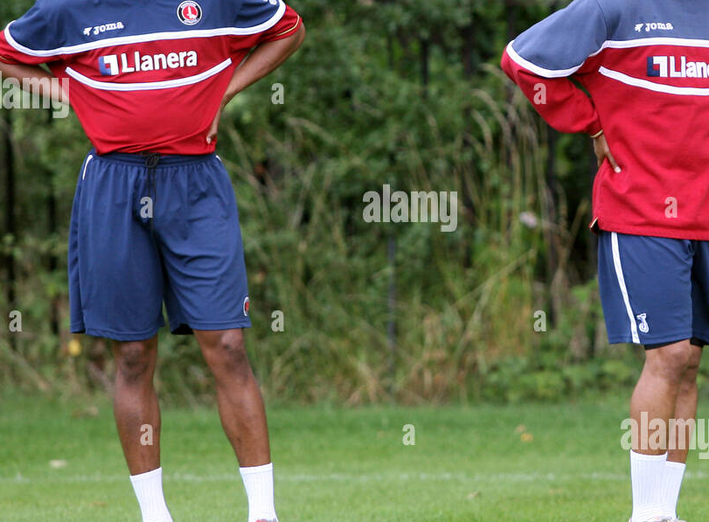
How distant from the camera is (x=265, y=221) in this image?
19106mm

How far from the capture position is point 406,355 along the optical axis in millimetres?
18843

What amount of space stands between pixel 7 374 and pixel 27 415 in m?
1.02

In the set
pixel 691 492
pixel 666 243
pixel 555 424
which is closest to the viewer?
pixel 666 243

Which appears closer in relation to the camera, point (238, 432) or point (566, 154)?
point (238, 432)

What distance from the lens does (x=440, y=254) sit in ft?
63.1

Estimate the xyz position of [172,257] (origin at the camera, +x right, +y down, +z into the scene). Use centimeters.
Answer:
(-60, -1, 1003)

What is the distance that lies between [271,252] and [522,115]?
1827 mm

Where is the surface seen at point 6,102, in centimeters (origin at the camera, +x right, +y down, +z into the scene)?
(-221, -101, 1926)

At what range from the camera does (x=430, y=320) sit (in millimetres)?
18762

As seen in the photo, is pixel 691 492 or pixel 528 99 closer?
pixel 528 99

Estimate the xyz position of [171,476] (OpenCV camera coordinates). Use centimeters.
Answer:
(-86, 101, 1424)

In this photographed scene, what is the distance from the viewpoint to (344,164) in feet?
62.8

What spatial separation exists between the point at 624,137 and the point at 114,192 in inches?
66.3

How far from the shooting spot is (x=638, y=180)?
9843 millimetres

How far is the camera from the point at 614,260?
999cm

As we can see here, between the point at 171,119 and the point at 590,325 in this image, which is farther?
the point at 590,325

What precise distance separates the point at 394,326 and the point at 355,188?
0.94 metres

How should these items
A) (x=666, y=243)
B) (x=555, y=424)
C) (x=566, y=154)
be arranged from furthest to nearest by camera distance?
(x=566, y=154)
(x=555, y=424)
(x=666, y=243)

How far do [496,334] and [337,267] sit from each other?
3.63 ft

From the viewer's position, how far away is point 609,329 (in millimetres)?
10018

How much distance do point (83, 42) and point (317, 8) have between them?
32.2 ft

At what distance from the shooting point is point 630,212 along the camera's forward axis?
987cm
